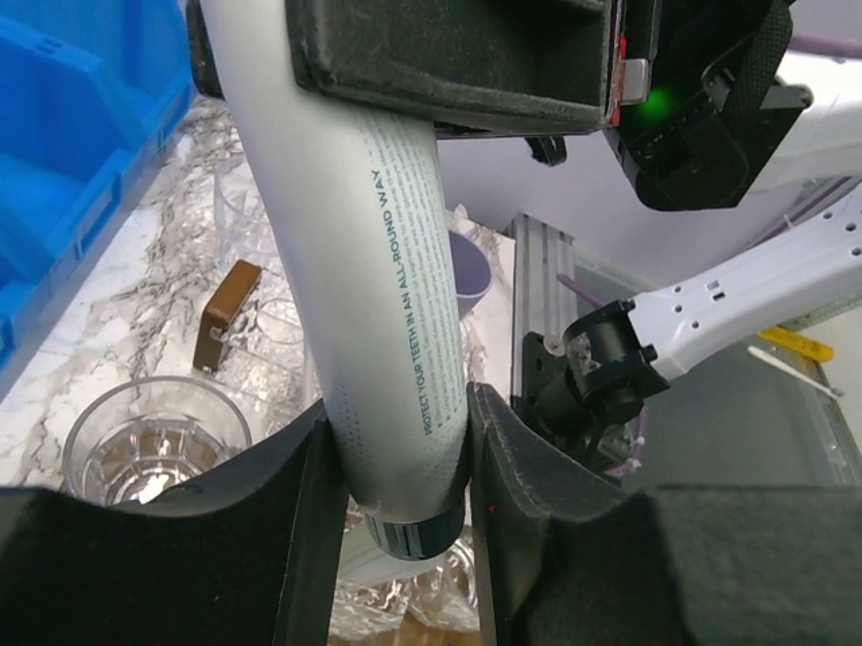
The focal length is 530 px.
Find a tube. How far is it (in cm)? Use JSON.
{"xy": [345, 174], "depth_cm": 7.7}
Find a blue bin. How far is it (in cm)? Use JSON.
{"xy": [97, 90], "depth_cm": 39.1}
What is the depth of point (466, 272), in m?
0.48
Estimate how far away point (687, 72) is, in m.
0.21
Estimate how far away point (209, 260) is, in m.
0.47
